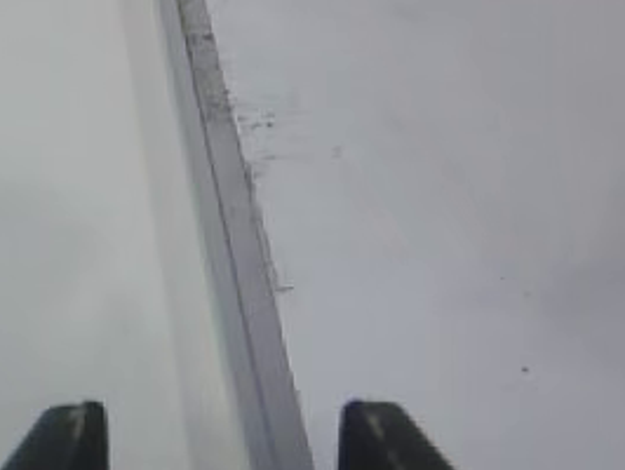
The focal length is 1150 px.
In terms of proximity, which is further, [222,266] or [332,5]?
[332,5]

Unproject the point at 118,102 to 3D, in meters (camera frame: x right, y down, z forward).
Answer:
(-0.070, -0.048, 0.412)

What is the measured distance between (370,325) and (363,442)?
247 millimetres

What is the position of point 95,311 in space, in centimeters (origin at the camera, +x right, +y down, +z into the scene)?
(-6.8, 2.4, 36.0)

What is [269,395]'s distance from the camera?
340 millimetres

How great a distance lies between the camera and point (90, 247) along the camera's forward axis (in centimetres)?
37.4

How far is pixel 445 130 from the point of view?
39.9 cm

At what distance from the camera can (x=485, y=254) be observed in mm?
369

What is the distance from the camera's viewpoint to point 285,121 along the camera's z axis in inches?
15.83

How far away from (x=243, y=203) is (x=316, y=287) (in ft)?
0.133

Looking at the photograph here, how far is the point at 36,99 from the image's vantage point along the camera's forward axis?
0.413m

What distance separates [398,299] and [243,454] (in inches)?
2.69

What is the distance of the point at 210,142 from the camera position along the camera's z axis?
39.7cm

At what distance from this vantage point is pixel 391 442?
0.353ft

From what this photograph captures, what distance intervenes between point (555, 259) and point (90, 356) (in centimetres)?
14.6

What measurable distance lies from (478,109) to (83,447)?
0.317 meters

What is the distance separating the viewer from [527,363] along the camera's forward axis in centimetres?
34.7

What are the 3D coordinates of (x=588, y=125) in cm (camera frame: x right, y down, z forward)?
(9.2, -3.7, 40.0)

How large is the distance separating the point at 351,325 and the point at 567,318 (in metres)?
0.064
